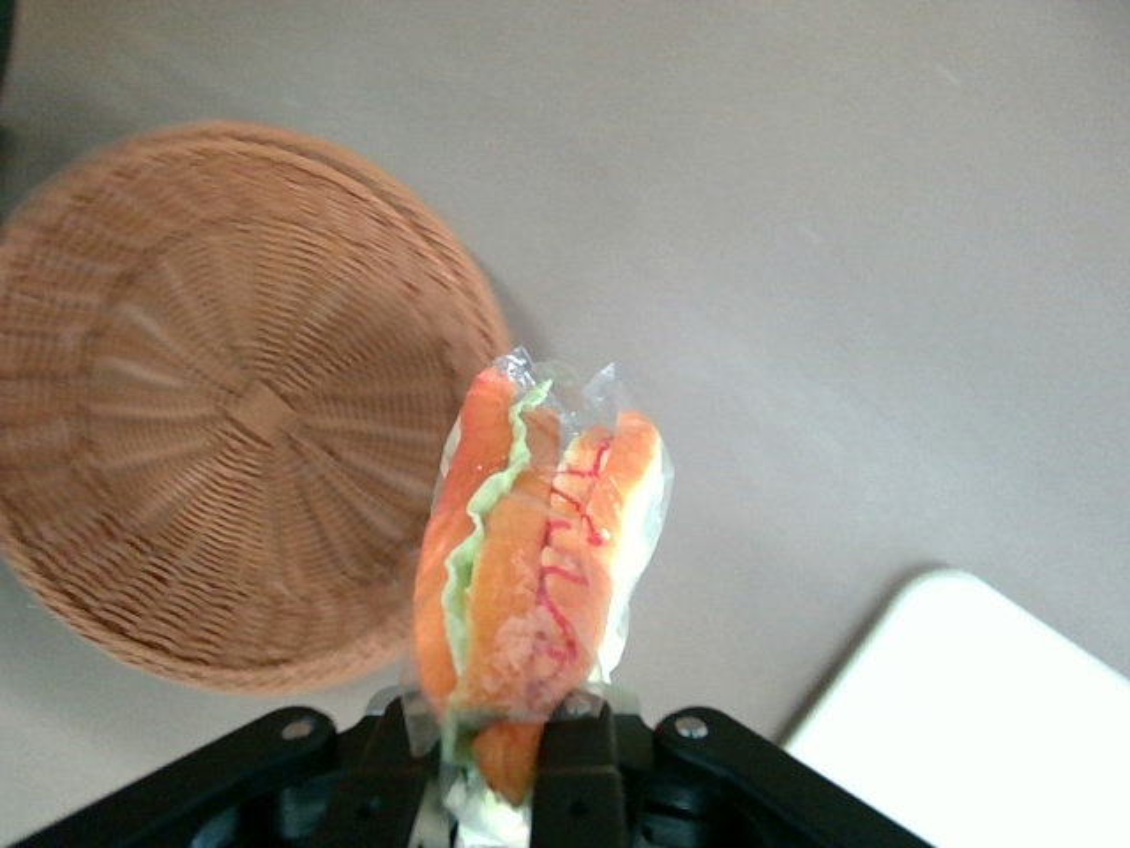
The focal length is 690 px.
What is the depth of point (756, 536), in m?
0.407
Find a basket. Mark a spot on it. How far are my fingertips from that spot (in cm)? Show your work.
Where the fingertips would meet: at (519, 653), depth ≈ 16.3 cm
Basket: at (214, 398), depth ≈ 38.6 cm
Ahead = object depth − fingertip depth = 38.6 − 16.3 = 22.3 cm
Right of the fingertips ≈ -18.9 cm
Down from the fingertips ≈ -7.2 cm
Distance = √(ahead² + right² + down²) = √(22.3² + (-18.9)² + (-7.2)²) = 30.1 cm
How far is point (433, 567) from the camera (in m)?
0.131
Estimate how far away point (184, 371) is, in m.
0.385
